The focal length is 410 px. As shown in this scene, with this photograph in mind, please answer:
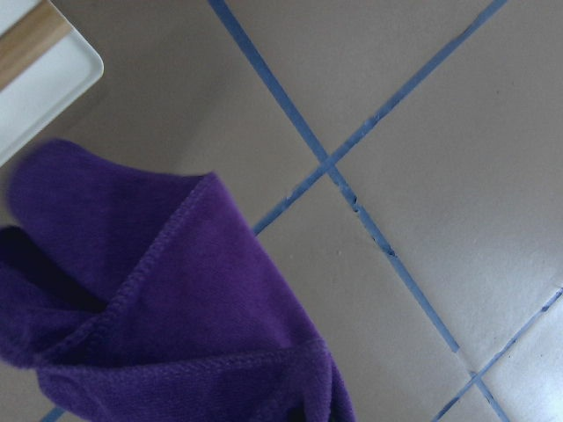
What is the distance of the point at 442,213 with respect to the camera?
44.0 centimetres

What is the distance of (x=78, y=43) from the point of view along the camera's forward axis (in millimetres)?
267

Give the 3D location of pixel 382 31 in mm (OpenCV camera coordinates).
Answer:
(85, -155, 347)

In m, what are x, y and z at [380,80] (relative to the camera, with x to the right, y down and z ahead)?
(0.087, -0.117, 0.361)

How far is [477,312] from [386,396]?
0.509 ft

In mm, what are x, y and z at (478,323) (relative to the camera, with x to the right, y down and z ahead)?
(253, 141, 525)

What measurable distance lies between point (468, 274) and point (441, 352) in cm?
10.8

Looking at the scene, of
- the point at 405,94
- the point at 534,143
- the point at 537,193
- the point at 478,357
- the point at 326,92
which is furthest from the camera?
the point at 478,357

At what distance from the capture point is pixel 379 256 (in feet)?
1.396

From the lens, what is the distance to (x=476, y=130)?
1.382 ft

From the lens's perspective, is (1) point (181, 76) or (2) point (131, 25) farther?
(1) point (181, 76)

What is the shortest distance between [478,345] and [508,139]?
0.274m

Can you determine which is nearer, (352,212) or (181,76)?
(181,76)

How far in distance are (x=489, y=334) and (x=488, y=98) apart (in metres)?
0.313

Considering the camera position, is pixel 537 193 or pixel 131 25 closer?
pixel 131 25

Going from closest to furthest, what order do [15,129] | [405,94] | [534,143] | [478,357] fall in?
[15,129], [405,94], [534,143], [478,357]

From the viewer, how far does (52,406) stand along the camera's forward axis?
0.339 metres

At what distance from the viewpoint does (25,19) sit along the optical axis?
17.3cm

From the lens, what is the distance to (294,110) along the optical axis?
1.115ft

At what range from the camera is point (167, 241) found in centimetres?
22.8

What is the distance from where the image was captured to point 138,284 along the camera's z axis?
215 millimetres

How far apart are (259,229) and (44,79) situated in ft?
0.637

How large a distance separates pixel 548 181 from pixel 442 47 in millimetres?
237
